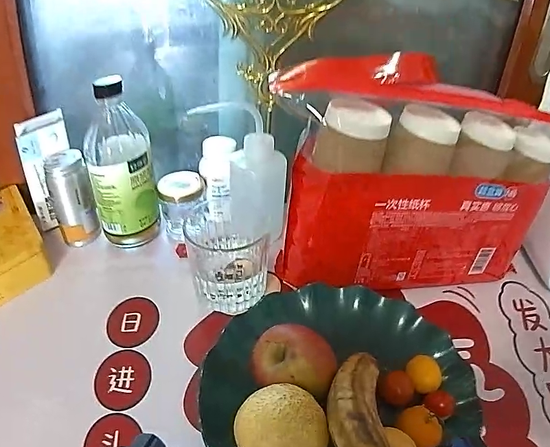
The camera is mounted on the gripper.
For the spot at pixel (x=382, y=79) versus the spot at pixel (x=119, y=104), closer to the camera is the spot at pixel (x=382, y=79).
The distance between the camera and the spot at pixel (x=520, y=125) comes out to 37.1 cm.
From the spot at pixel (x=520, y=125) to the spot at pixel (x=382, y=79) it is 16.0 cm.
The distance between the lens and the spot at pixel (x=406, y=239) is 38.5 cm.
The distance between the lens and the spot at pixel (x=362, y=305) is 39.6 cm.
